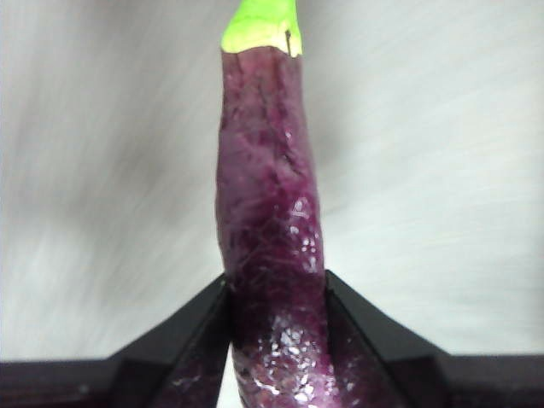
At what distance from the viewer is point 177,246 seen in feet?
0.56

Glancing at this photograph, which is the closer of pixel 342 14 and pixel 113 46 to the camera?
pixel 113 46

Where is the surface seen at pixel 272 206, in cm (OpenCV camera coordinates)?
(0.0, 0.1, 10.3)

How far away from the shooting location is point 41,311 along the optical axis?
15.9 centimetres

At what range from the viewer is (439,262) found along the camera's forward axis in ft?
0.68

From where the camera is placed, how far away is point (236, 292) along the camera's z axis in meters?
0.11

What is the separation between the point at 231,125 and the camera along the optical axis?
107 mm

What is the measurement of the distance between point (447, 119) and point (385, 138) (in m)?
0.04

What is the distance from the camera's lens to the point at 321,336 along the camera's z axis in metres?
0.11

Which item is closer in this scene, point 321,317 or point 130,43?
point 321,317

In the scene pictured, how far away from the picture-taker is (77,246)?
0.525 ft

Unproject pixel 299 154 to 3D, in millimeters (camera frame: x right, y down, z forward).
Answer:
(7, -13, 105)

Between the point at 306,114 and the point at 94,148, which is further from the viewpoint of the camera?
the point at 306,114

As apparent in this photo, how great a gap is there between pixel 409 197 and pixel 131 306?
14.2 cm

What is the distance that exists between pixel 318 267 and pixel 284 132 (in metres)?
0.04

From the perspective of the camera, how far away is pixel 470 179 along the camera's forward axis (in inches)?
8.08

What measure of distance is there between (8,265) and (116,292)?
0.04m

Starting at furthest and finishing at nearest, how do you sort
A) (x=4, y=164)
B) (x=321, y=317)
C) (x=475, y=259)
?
(x=475, y=259), (x=4, y=164), (x=321, y=317)

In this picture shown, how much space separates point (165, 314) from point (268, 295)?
84 mm

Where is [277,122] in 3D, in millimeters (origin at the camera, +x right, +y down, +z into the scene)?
(2, -22, 103)

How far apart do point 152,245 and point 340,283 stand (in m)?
0.09

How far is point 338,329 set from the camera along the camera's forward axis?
105mm

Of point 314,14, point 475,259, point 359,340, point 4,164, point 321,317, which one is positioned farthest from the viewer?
point 475,259
